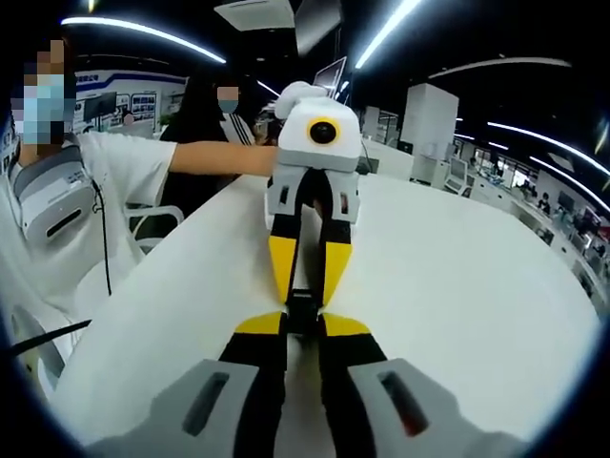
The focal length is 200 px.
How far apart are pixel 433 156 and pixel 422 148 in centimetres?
44.8

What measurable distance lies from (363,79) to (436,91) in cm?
196.8

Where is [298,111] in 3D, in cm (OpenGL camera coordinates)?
(-0.4, 9.7, -14.8)

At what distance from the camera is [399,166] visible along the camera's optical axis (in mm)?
1890

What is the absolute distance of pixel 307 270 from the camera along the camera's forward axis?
0.173m

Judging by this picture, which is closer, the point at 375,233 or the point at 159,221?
the point at 375,233

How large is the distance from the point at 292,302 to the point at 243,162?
27.5cm

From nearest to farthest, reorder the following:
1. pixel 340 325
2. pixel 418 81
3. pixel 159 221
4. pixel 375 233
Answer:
pixel 340 325 < pixel 375 233 < pixel 159 221 < pixel 418 81

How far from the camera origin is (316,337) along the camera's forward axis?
0.113 metres

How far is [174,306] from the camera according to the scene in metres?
0.116

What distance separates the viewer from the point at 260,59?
3592mm

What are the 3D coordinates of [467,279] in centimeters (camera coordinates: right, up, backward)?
(19.1, -6.1, -17.1)

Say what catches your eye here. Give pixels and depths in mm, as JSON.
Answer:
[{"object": "buckle", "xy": [301, 308], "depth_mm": 134}]

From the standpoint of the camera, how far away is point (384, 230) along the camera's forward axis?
0.255 meters

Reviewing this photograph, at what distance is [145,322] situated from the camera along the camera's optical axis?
9.6 cm

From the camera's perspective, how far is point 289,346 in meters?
0.107

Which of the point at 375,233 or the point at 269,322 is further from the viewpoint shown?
the point at 375,233

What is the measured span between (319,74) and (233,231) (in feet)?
3.213
